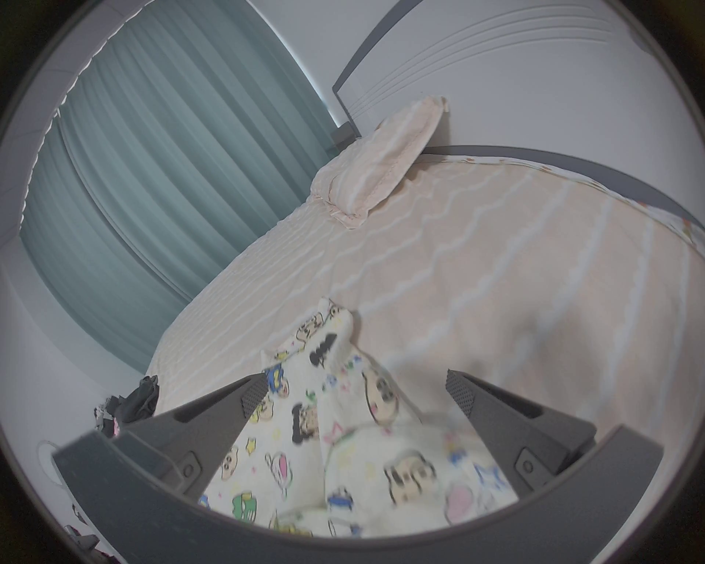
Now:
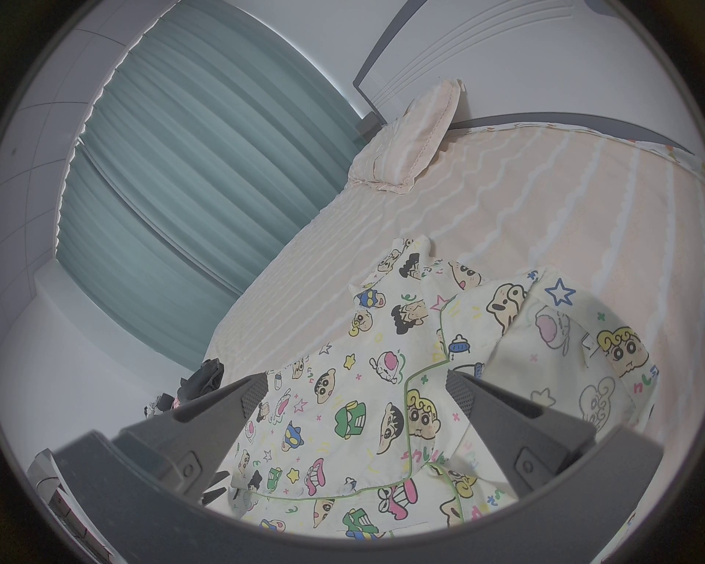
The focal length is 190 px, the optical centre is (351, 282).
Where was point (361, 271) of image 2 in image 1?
[282, 329]
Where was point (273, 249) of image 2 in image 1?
[226, 256]
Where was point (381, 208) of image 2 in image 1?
[325, 242]
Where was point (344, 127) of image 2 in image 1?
[318, 135]
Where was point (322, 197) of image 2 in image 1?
[285, 206]
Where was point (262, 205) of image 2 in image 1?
[220, 208]
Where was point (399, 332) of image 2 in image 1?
[294, 440]
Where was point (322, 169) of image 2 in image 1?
[288, 177]
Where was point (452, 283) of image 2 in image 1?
[360, 406]
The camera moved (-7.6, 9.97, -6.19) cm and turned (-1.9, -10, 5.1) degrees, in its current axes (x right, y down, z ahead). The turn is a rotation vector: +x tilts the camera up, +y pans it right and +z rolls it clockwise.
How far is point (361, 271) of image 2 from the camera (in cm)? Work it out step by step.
In image 1: (282, 329)
Lens distortion: small
Corrected for the turn = (282, 329) rotated by (1.9, 10, -5.1) degrees = (322, 325)
Disparity in y = 325 − 271 = 54 px
Pixels from centre = 325 − 282 = 43 px
Depth = (focal length × move down − pixels from centre × move ahead) ÷ disparity = (190 × 9.97 − 43 × (-6.19)) ÷ 54 = (1894.3 − (-266.17)) ÷ 54 = 2160.47 ÷ 54 = 40.0 cm
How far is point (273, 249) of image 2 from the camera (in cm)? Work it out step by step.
In image 1: (226, 256)
Lens distortion: too large to triangulate
Depth ≈ 146.9 cm
